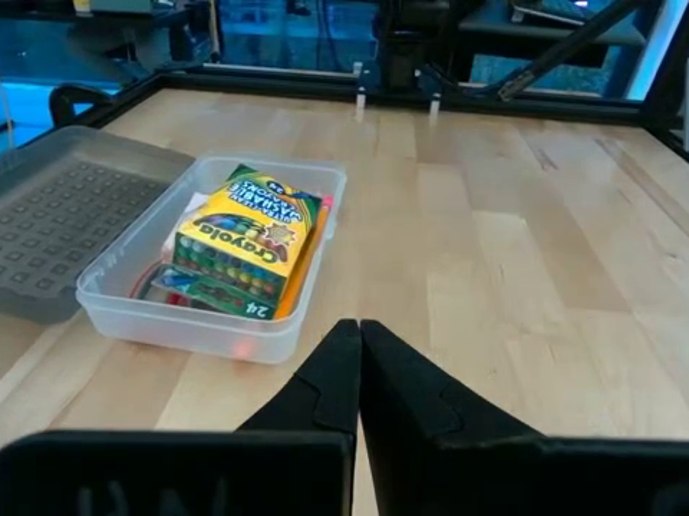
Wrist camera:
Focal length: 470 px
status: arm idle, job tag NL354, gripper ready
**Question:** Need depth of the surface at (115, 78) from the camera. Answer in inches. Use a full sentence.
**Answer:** The distance between the lens and the surface at (115, 78) is 112.7 inches.

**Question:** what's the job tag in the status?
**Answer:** NL354

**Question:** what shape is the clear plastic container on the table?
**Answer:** It's rectangular with rounded corners.

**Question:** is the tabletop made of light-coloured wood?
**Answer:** Yes, light wood.

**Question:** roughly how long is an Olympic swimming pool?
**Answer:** 50 metres

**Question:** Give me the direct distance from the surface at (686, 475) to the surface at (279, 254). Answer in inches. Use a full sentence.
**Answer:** The actual distance between the surface at (686, 475) and the surface at (279, 254) is close to 10.3 inches.

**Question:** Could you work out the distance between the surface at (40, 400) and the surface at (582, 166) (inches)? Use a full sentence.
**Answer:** Measured point to point, the surface at (40, 400) and the surface at (582, 166) are 22.3 inches apart.

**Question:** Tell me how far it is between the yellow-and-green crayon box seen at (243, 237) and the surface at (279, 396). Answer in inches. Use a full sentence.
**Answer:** Measured in 3D, the distance from the yellow-and-green crayon box seen at (243, 237) to the surface at (279, 396) is 8.9 inches.

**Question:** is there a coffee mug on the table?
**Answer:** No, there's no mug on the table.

